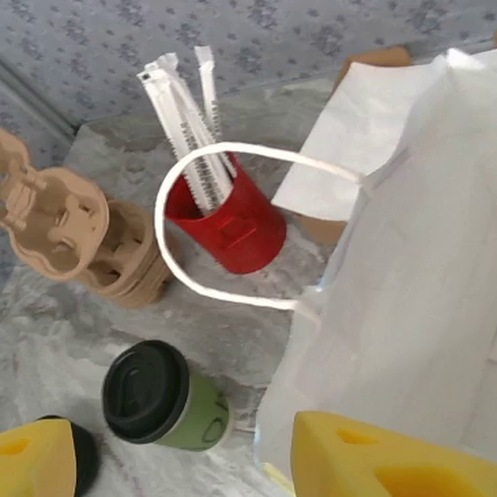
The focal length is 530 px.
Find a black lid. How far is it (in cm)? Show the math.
Location: (145, 390)
Endpoints: (145, 342), (145, 443)
Size in the image = 443 - 342 = 101 px
Real size ≈ 8.3 cm
Depth = focal length × real size / size in the image = 530 × 8.3 / 101 = 43.6 cm
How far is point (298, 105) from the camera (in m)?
0.682
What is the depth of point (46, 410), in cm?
67.5
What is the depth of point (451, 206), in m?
0.291
